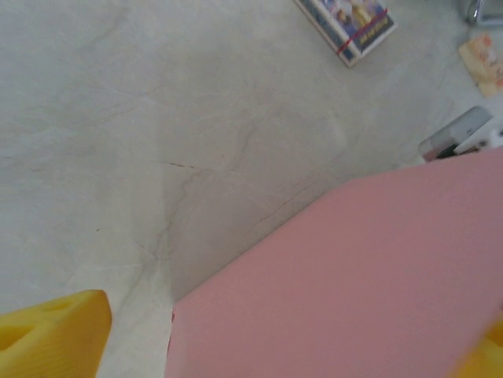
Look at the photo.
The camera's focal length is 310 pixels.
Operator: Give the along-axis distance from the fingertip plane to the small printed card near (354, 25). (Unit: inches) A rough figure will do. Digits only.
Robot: 9
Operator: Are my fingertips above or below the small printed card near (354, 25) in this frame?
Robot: below
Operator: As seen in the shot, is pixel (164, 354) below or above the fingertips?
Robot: below
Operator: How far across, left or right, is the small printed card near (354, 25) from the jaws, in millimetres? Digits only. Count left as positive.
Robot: -93
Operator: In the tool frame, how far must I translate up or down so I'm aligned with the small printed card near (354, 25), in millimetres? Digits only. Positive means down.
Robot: -84
